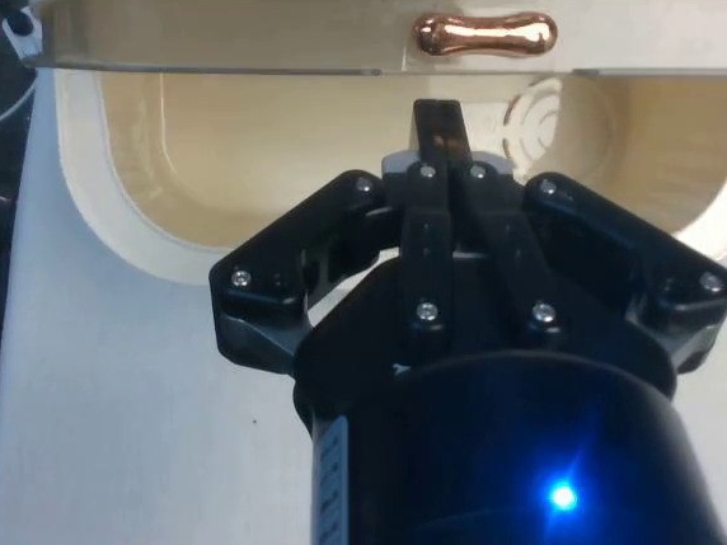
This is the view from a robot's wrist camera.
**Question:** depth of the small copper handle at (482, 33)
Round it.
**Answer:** ~25 cm

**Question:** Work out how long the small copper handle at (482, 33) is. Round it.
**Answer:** ~5 cm

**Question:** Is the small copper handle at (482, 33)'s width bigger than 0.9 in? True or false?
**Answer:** False

